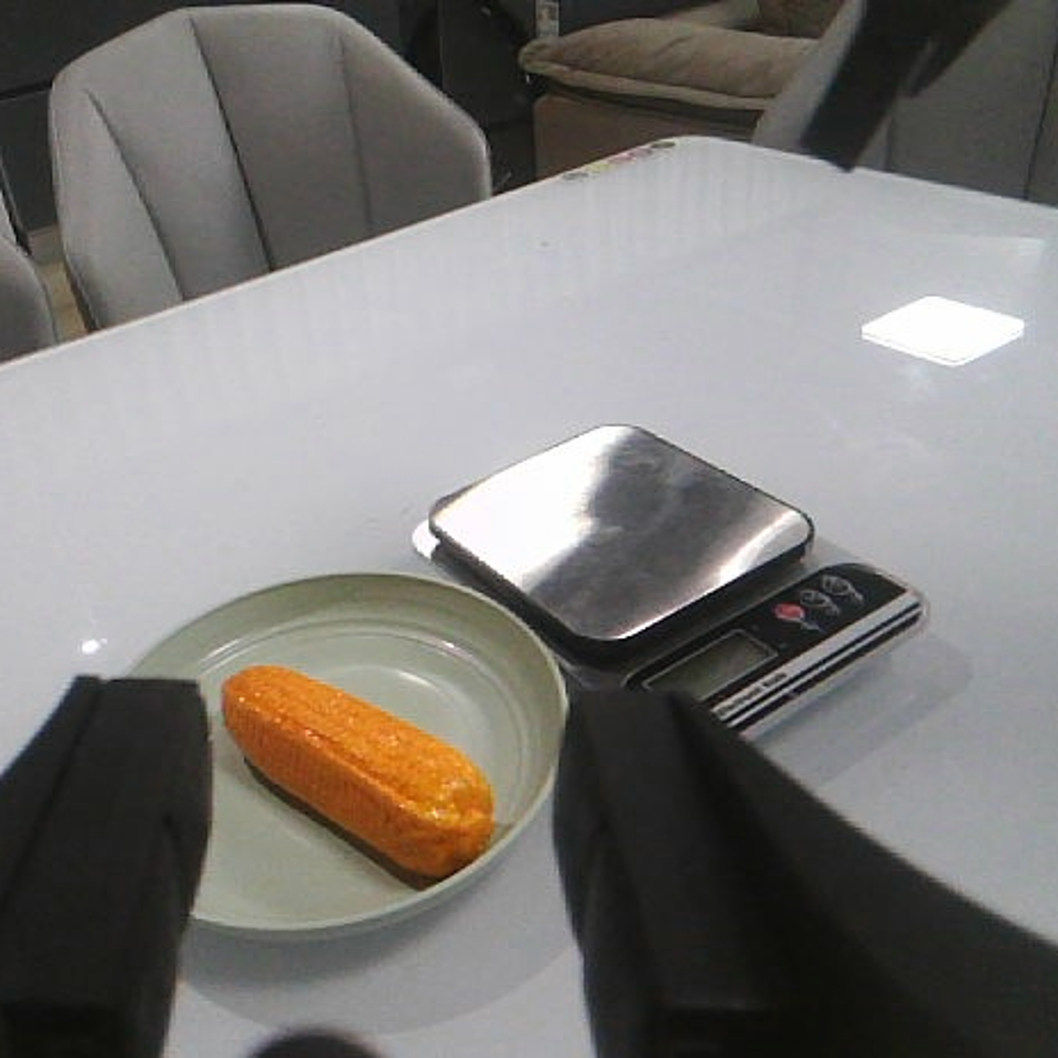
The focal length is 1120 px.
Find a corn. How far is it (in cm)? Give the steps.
Pixel: (404, 792)
Endpoints: (321, 815), (390, 713)
Size in pixels = √((390 - 321)² + (815 - 713)²) = 123 px
Actual size ≈ 4.6 cm
Distance from the camera = focal length × actual size / size in pixels = 1120 × 4.6 / 123 = 41.9 cm
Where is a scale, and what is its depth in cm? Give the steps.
Pixel: (662, 571)
Endpoints: (473, 484), (842, 679)
Size in pixels = √((842 - 473)² + (679 - 484)²) = 417 px
Actual size ≈ 19.8 cm
Distance from the camera = focal length × actual size / size in pixels = 1120 × 19.8 / 417 = 53.2 cm
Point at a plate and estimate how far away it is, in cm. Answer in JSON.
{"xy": [422, 648], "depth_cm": 51.3}
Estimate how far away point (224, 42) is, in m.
1.236
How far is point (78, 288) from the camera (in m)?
1.096
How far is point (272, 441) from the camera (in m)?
0.721
